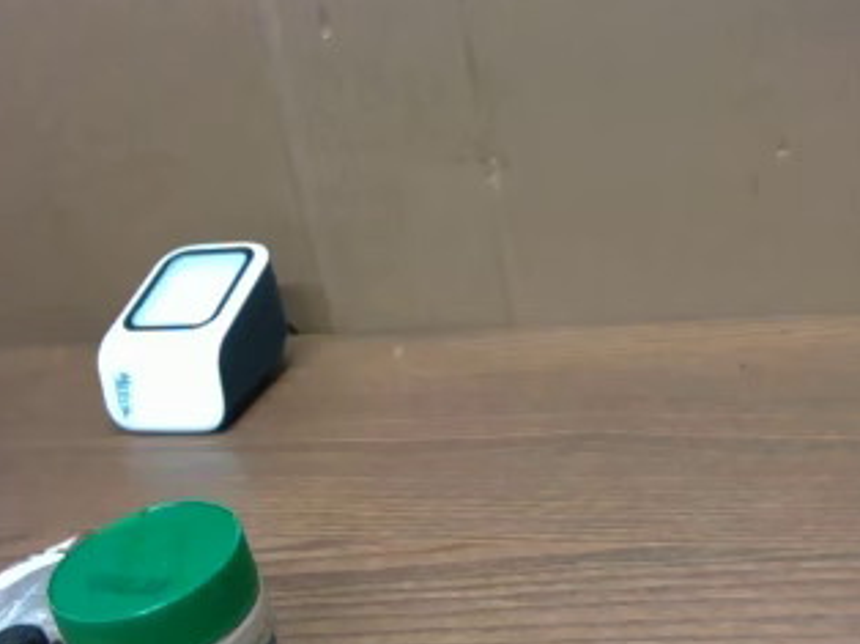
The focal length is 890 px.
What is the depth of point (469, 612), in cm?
38.3
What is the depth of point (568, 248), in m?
0.623
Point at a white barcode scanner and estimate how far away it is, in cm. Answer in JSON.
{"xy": [190, 357], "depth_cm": 54.6}
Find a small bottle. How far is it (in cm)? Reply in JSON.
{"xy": [152, 590], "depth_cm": 28.9}
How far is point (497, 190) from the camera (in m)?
0.616
